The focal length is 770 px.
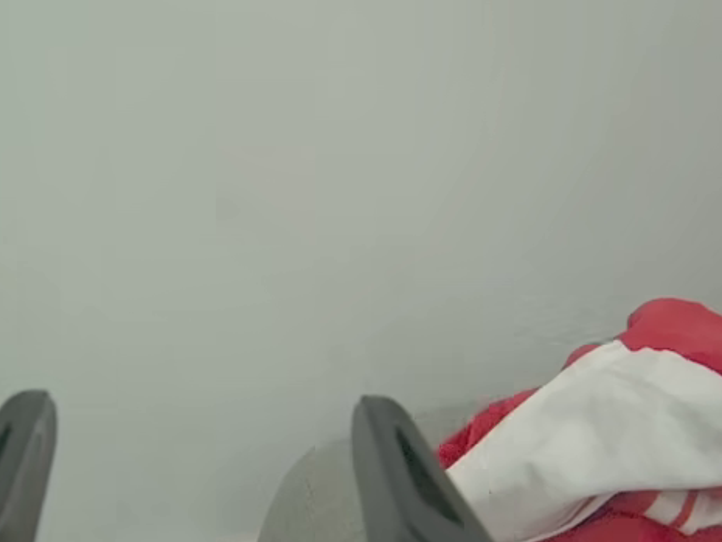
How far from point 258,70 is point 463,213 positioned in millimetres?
225

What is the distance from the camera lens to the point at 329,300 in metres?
0.72

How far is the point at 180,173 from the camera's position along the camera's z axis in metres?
0.65

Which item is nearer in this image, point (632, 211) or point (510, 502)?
point (510, 502)

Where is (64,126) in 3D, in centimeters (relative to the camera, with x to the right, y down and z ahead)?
(-24.4, -12.1, 61.3)

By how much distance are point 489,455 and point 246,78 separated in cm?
42.7

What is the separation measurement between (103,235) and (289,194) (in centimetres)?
16.7

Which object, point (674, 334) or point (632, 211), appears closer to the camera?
point (674, 334)

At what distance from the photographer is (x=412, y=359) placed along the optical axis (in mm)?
760

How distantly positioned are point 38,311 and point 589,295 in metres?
0.52

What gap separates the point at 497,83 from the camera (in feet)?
2.31

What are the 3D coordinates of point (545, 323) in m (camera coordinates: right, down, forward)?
(0.175, 0.053, 0.787)

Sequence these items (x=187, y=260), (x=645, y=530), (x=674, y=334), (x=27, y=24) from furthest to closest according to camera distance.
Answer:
(x=187, y=260), (x=27, y=24), (x=674, y=334), (x=645, y=530)

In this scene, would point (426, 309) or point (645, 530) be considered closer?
point (645, 530)

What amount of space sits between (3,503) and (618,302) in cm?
76.8

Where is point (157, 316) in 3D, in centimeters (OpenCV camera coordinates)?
(-18.5, 3.9, 67.7)

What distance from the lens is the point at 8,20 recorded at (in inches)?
22.91

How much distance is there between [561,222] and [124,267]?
40.2 cm

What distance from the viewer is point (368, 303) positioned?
729 mm

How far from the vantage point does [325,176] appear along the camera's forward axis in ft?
2.25

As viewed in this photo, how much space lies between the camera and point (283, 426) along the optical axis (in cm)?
74.3

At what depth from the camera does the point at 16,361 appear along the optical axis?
0.65 m

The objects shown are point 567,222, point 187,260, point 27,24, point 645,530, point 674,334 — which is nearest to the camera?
point 645,530
